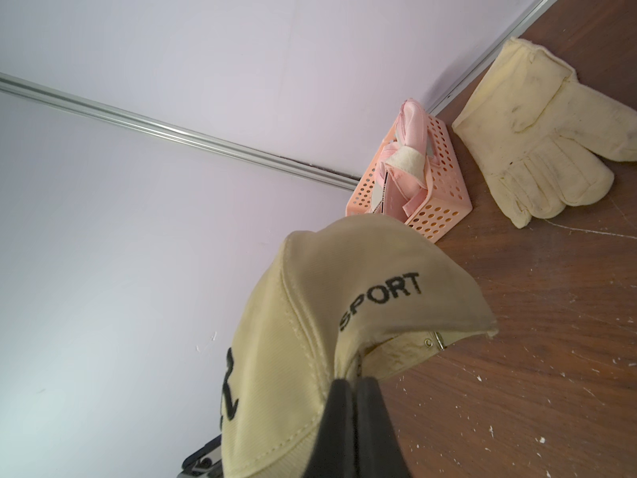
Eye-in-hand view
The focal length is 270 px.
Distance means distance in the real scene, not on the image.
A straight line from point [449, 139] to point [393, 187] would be 12.6 cm long.
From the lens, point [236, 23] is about 44.5 cm away.
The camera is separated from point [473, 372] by 31.5 cm.
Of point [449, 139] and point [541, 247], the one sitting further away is point [449, 139].
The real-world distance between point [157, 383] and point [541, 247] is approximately 76.4 cm.
